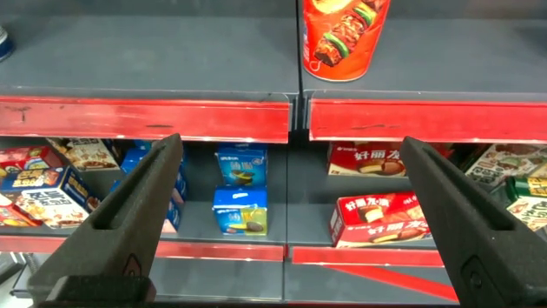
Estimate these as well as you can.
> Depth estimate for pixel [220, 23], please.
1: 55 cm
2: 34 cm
2
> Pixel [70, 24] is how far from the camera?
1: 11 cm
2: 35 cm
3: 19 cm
2
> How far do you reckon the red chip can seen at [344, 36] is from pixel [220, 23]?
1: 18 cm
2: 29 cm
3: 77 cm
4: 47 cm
1
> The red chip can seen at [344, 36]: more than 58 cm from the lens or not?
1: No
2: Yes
1
